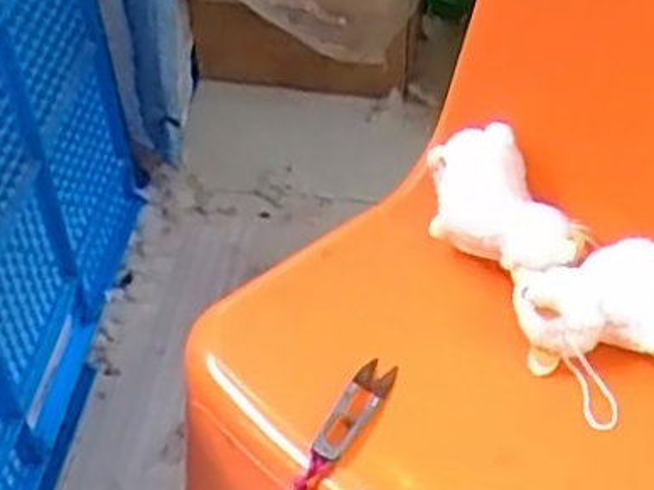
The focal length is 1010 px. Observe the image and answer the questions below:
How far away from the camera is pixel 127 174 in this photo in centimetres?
112.9

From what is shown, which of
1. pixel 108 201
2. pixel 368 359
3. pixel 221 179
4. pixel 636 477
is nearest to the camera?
pixel 636 477

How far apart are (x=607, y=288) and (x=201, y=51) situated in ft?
2.71

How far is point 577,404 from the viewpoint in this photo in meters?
0.62

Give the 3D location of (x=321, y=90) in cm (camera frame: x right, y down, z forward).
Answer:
(-0.5, -20.0, 134.5)

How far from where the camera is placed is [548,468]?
0.59 m

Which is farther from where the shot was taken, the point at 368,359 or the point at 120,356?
the point at 120,356

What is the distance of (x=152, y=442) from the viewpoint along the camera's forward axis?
97.6cm

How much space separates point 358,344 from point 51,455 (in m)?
0.42

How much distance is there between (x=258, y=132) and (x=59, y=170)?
1.262 ft

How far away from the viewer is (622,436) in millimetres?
602

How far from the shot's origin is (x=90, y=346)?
3.400 ft

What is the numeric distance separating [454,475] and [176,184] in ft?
2.20

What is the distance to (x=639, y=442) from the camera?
0.59 m

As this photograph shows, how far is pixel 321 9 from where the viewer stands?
1185mm

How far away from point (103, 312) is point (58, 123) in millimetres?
206

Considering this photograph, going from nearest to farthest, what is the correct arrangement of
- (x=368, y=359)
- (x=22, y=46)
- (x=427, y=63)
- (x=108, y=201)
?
(x=368, y=359)
(x=22, y=46)
(x=108, y=201)
(x=427, y=63)

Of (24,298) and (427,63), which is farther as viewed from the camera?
(427,63)

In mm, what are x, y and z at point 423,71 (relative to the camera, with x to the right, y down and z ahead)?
(140, -248, 1466)

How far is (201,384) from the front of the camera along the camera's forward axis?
641 mm

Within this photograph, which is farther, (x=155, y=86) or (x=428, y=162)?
(x=155, y=86)

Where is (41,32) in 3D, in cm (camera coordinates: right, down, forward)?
(-23.8, -17.7, 90.6)

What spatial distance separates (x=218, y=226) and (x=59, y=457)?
1.084 feet
